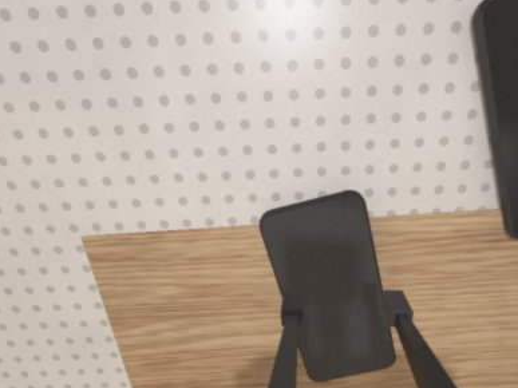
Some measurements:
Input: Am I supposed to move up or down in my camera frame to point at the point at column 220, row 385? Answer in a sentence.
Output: In the gripper's camera frame, the direction toward the point at column 220, row 385 is down.
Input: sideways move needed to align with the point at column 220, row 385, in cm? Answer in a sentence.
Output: To be in line with the point at column 220, row 385, the fingertips should slide 8.5 centimeters left.
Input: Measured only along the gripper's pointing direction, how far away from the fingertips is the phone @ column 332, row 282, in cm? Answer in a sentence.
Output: Along where the gripper points, the separation between its tips and the phone @ column 332, row 282 is 7.3 centimeters.
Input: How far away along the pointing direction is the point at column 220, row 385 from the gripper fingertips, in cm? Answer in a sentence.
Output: In the pointing direction, the distance still to close between the jaws and the point at column 220, row 385 is 7.6 centimeters.
